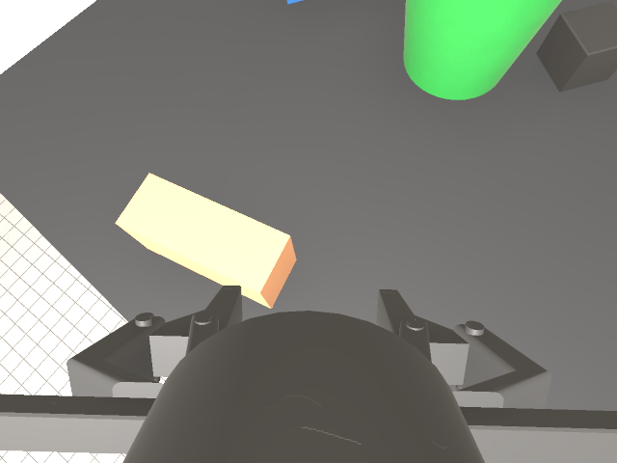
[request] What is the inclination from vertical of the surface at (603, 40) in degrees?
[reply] Around 90 deg
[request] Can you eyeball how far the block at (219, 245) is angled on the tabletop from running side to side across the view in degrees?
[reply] Around 26 deg
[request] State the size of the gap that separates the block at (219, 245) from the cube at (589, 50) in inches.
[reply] Around 7.1 in
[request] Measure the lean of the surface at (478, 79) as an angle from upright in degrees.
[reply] Around 7 deg
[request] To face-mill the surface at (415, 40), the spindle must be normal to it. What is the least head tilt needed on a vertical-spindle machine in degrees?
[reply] Around 83 deg
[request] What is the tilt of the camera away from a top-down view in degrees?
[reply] Around 21 deg
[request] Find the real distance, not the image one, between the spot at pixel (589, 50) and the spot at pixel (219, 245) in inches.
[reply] Around 8.4 in
